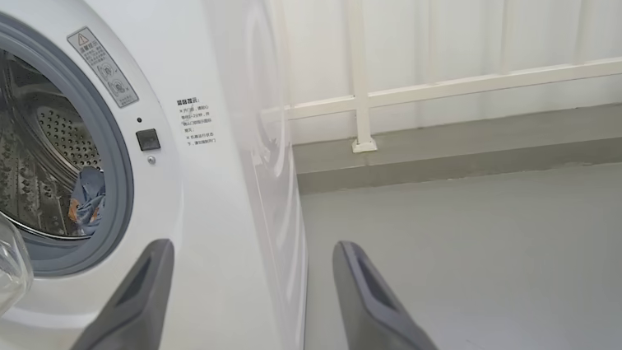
Q: Range to the spot at (262, 159) (meters)? Leave out the unit.
A: 0.481
Q: Please estimate how far the spot at (384, 173) lies from the spot at (262, 159). In meters, please. Leave out the unit.
A: 0.706
Q: What's the z-distance of the spot at (473, 276) from the camera (meters)? Leave out the unit.
A: 0.809
